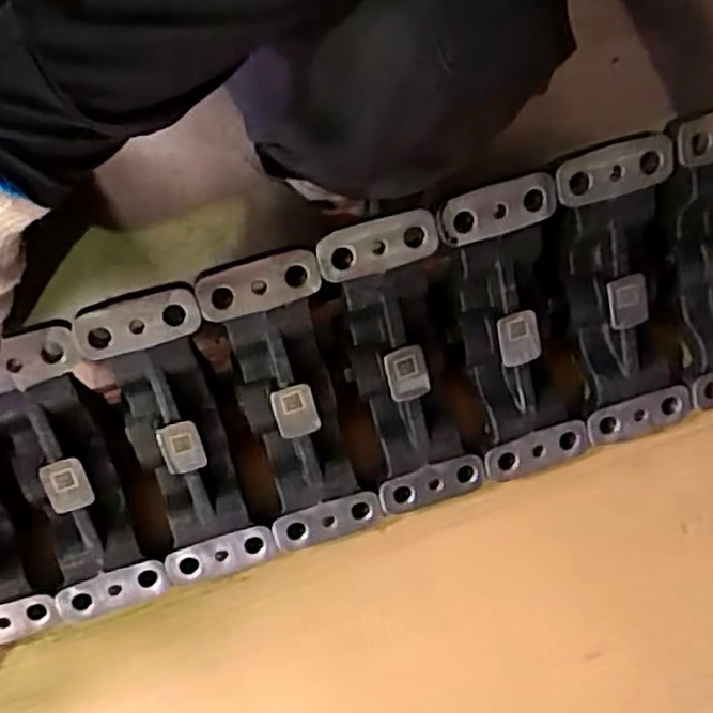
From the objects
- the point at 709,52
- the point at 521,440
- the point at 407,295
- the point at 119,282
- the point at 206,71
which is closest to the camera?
the point at 206,71

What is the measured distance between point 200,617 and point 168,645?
32 millimetres

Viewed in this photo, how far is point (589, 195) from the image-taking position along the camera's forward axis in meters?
0.54

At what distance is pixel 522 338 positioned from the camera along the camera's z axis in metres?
0.56

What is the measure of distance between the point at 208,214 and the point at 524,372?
364mm

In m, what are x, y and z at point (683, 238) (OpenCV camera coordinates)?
(0.246, -0.092, 0.598)

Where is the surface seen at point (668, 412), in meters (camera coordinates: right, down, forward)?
(0.242, 0.041, 0.625)

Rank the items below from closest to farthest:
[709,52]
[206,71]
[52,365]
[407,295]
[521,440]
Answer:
[206,71] → [52,365] → [407,295] → [521,440] → [709,52]

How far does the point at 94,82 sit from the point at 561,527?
1.725 ft

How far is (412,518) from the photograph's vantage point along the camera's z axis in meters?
0.65

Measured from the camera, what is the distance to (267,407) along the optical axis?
0.55m

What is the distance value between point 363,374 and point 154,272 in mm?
291

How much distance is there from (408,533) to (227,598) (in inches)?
6.21

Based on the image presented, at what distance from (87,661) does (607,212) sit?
51.3 centimetres

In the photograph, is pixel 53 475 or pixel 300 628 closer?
pixel 53 475

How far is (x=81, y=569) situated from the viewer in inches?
21.55

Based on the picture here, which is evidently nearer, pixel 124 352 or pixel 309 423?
pixel 124 352

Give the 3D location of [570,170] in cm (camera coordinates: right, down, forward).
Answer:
(14.3, -12.9, 52.5)

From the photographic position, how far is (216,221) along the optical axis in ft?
2.48

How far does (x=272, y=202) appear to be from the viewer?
29.66 inches

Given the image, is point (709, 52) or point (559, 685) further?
point (709, 52)

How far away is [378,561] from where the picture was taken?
63.8cm

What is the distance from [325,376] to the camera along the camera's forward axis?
0.55 m
